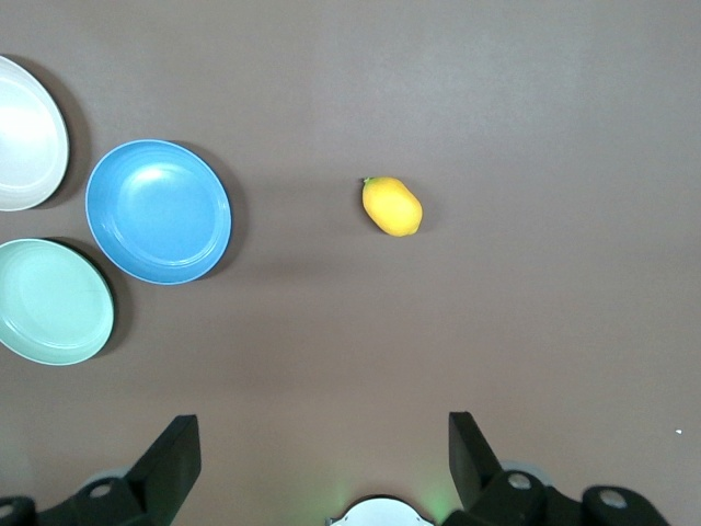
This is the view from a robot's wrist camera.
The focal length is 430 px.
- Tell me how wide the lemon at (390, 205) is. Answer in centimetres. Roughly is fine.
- about 6 centimetres
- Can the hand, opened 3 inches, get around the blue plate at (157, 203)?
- no
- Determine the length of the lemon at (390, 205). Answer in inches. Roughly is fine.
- about 4 inches
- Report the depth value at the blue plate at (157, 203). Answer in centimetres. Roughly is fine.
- about 59 centimetres
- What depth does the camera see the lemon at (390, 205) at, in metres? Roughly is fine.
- about 0.53 metres
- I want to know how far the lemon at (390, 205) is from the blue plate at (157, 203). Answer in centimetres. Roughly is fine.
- about 33 centimetres
